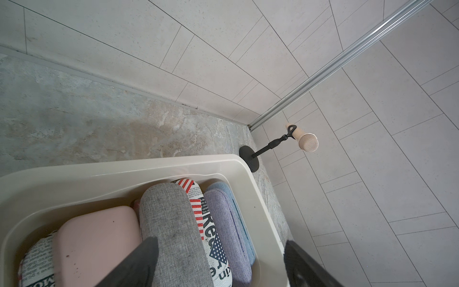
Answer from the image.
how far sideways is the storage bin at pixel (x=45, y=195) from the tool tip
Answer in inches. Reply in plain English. In the left-right direction, the storage bin is displaced from the claw by 5.6 inches to the left.
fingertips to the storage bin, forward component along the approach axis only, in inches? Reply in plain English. The along-axis distance from the fingertips to the storage bin works out to 1.5 inches.
